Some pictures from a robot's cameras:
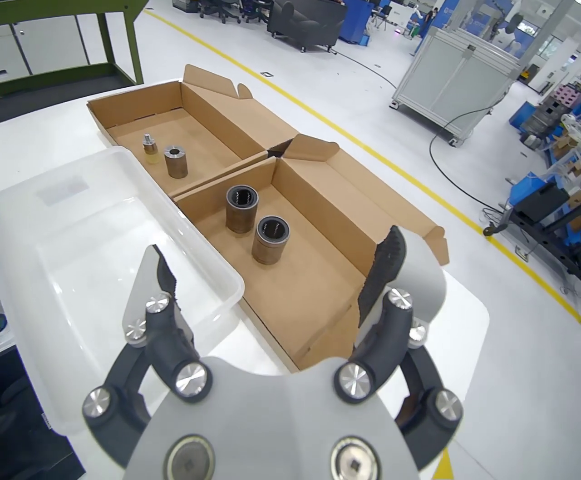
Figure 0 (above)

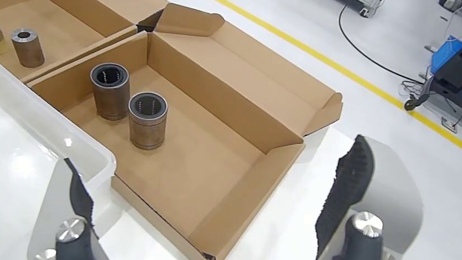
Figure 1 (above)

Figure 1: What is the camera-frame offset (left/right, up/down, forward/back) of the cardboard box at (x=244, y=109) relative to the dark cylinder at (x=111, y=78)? 0.20m right, 0.04m down and 0.04m forward
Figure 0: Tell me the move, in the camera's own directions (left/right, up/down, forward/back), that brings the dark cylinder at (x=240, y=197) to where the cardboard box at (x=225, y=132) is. 0.06m left, 0.17m up and 0.12m forward
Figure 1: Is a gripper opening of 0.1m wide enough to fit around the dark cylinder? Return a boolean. true
